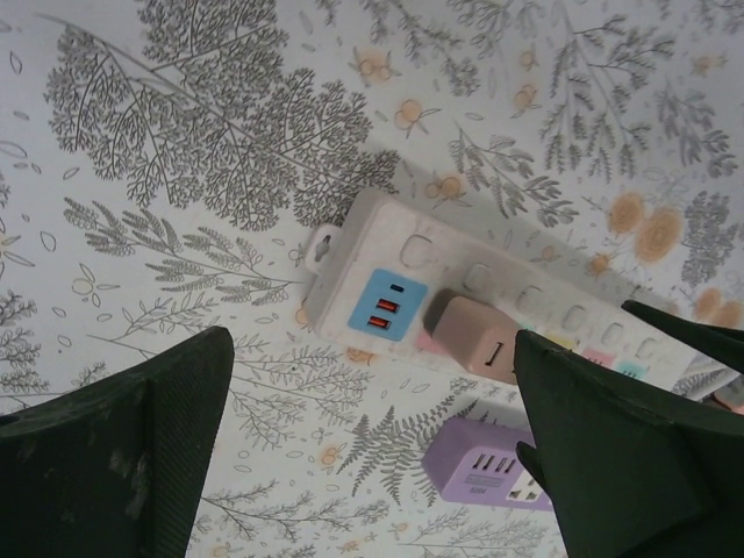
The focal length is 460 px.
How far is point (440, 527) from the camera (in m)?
0.372
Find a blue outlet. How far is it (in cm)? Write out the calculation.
Position in the image: (391, 299)
Edge pixels: (374, 333), (402, 276)
Apparent span = √((402 − 374)² + (333 − 276)²) = 64 px
Real span ≈ 3.3 cm
Depth = focal length × real span ÷ apparent span = 460 × 3.3 ÷ 64 = 23.7 cm
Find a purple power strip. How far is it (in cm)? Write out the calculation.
Position in the image: (471, 464)
Edge pixels: (485, 504), (493, 425)
Apparent span = √((493 − 485)² + (504 − 425)²) = 79 px
Real span ≈ 5.6 cm
Depth = focal length × real span ÷ apparent span = 460 × 5.6 ÷ 79 = 32.6 cm
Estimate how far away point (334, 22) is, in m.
0.201
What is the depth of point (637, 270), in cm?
33.3
